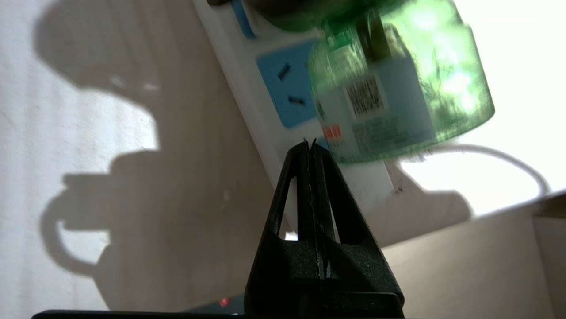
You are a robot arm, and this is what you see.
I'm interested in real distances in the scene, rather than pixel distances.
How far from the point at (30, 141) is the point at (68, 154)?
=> 1.5cm or so.
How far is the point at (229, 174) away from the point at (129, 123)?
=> Best guess: 5.2cm.
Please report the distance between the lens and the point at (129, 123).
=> About 13.1cm from the camera.
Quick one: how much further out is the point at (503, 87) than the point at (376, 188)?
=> 6.7cm, approximately.
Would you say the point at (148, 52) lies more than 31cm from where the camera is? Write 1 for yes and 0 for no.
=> 0
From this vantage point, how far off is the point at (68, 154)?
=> 12.3cm, roughly.
